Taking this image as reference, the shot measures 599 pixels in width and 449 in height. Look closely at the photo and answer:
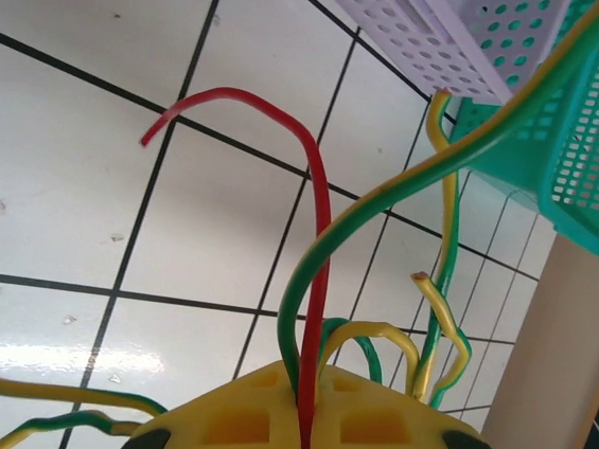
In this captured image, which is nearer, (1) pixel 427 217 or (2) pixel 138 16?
(2) pixel 138 16

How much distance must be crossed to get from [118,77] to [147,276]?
10.5cm

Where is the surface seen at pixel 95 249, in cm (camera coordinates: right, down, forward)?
(-10.4, 1.3, 21.3)

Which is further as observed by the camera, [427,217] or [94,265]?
[427,217]

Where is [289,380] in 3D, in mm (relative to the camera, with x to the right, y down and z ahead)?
(-2, 29, 78)

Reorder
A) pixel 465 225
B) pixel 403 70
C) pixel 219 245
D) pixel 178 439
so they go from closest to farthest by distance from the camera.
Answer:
1. pixel 178 439
2. pixel 219 245
3. pixel 403 70
4. pixel 465 225

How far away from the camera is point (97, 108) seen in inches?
7.79

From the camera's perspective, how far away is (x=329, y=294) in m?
0.332

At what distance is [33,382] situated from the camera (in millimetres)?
208

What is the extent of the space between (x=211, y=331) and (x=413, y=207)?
208mm

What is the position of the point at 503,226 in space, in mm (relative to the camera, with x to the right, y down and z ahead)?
(241, 2, 494)

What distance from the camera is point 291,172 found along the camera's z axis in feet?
0.915

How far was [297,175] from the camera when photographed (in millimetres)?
283

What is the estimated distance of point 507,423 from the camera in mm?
643

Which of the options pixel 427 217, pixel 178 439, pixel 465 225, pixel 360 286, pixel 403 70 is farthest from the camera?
pixel 465 225

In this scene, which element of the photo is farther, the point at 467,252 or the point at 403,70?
the point at 467,252

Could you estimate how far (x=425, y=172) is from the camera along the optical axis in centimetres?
6.7

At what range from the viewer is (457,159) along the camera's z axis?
0.065 meters

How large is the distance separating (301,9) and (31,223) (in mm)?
191

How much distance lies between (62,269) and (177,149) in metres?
0.084

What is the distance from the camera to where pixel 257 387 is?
78 millimetres

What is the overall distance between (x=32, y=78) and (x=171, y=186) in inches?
3.12

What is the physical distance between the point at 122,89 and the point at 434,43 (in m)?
0.181
